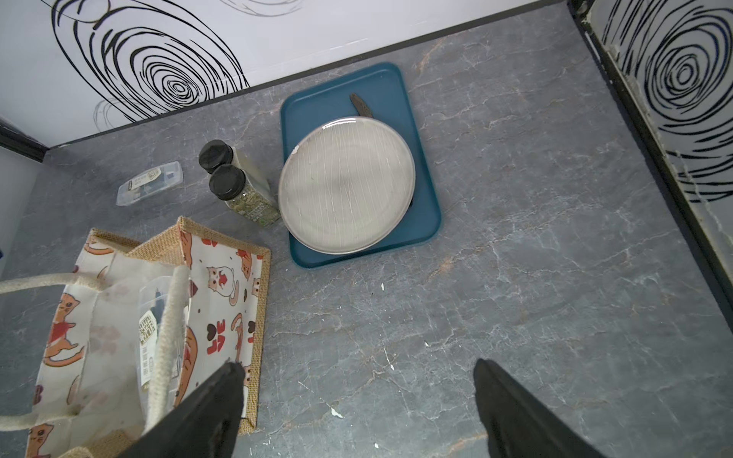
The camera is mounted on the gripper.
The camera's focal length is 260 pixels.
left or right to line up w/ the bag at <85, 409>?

The bag at <85, 409>? left.

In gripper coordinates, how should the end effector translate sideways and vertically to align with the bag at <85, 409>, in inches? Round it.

To center the bag at <85, 409> on the tool axis, the gripper moves 11 inches to the left and 7 inches down.

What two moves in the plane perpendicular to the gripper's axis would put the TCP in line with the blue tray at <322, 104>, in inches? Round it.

It's 3 inches to the left and 3 inches up.

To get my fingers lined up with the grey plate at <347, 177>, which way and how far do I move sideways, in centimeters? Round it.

My estimate is 2 centimeters to the left.

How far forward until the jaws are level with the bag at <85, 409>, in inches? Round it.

Estimated 4 inches.

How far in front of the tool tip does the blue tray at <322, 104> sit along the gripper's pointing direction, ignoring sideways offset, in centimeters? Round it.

The blue tray at <322, 104> is 43 centimeters ahead.

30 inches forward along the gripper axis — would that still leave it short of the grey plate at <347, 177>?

nope

